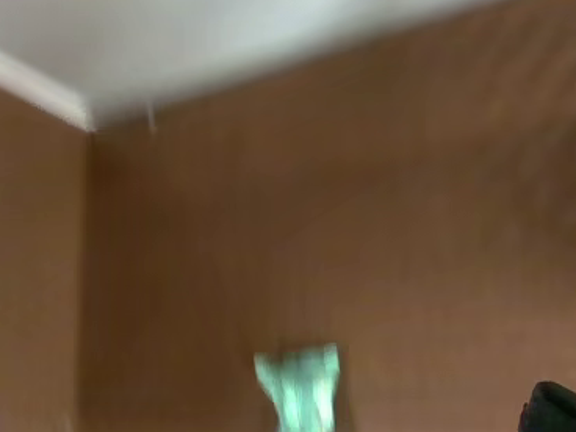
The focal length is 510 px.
How far does the surface at (27, 296) lie from the point of view of this shot? about 23.1 inches
What's the depth to the surface at (13, 213)? about 23.2 inches
Estimate depth: the surface at (390, 426). about 18.3 inches
